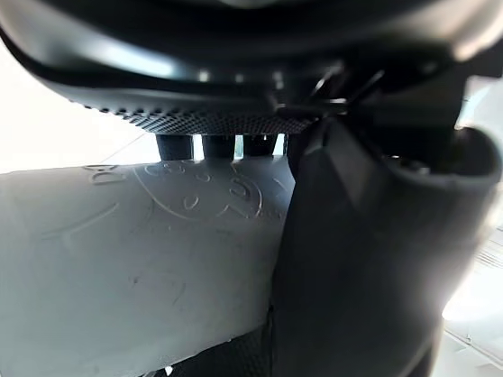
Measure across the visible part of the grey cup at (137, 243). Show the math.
Physical size ≈ 6.2 cm
Edges: (132, 165), (146, 373)
Size in pixels = √((146 − 132)² + (373 − 165)²) = 208 px
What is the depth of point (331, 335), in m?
0.06
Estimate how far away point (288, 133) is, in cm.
7.9
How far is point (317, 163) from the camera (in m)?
0.06
